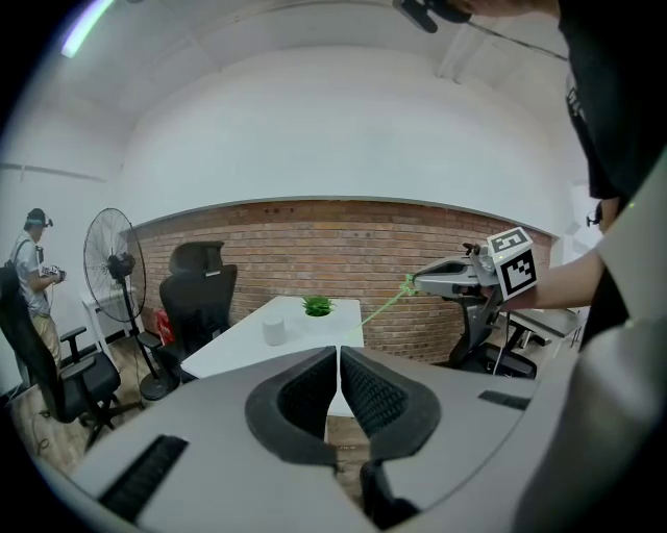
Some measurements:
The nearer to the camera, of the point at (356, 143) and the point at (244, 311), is the point at (356, 143).
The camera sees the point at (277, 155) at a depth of 88.1 cm.
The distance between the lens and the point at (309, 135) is 85.3 cm.
